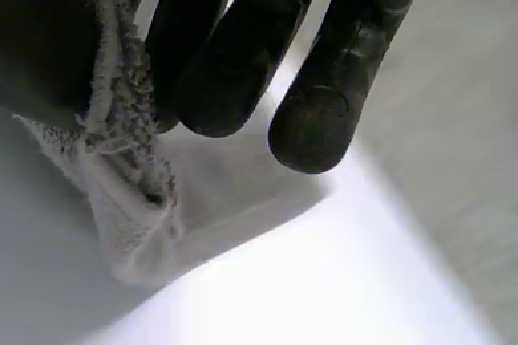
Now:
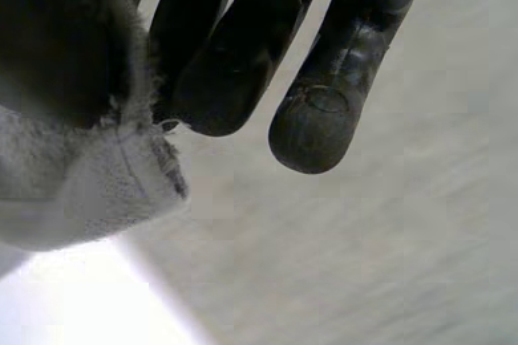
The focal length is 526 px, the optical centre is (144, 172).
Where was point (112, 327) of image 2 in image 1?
[419, 299]
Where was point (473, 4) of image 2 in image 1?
out of view
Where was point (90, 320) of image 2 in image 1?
[400, 287]
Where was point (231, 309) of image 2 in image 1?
out of view
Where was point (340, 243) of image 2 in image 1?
out of view
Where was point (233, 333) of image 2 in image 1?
out of view
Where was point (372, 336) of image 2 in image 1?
out of view
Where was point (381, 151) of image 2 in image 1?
out of view
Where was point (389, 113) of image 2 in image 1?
out of view
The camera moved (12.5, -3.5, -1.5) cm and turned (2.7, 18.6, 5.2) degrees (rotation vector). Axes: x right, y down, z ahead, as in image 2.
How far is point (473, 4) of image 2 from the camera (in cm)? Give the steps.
Match in image 1: out of view, so can't triangulate
Estimated depth: about 51.1 cm
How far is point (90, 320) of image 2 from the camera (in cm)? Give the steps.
Match in image 1: (400, 287)
Lens distortion: small
Corrected for the turn = (400, 287) rotated by (-2.7, -18.6, -5.2) degrees = (223, 287)
Shift in x = 223 - 90 = 133 px
Pixels from centre = 223 - 144 = 79 px
Depth = (focal length * move right - pixels from centre * move ahead) / shift = (526 * 12.5 - 79 * (-1.5)) / 133 = (6575 - (-118.5)) / 133 = 6693.5 / 133 = 50.3 cm
